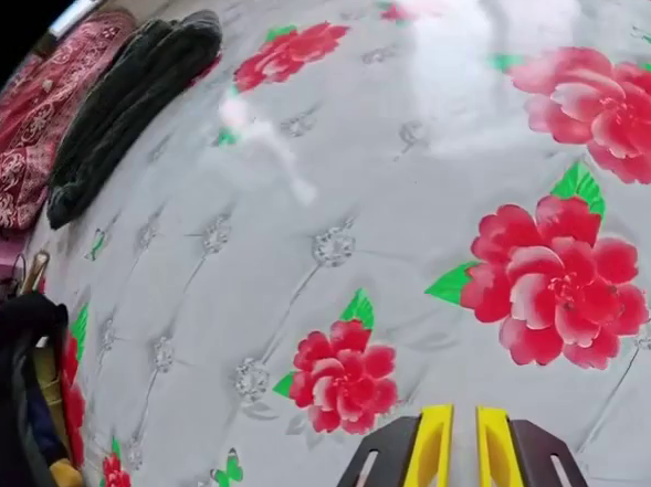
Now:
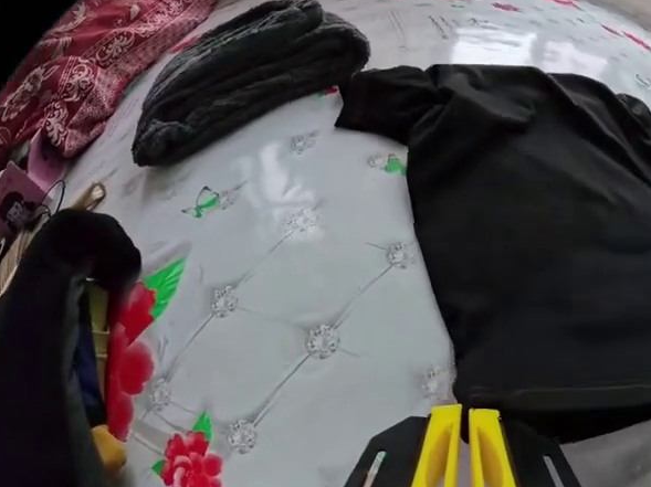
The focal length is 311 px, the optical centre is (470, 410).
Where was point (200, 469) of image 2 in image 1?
[120, 485]
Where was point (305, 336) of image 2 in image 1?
[152, 352]
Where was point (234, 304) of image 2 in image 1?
[113, 335]
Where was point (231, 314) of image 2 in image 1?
[113, 345]
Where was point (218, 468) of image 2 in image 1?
[128, 483]
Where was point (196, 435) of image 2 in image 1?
[112, 456]
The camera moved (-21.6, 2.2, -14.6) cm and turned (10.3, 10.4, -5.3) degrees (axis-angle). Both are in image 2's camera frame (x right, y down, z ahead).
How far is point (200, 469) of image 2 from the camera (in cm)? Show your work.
Match in image 1: (120, 485)
Lens distortion: too large to triangulate
Depth ≈ 28.9 cm
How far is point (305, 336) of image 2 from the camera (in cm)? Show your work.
Match in image 1: (152, 352)
Lens distortion: too large to triangulate
Depth ≈ 33.2 cm
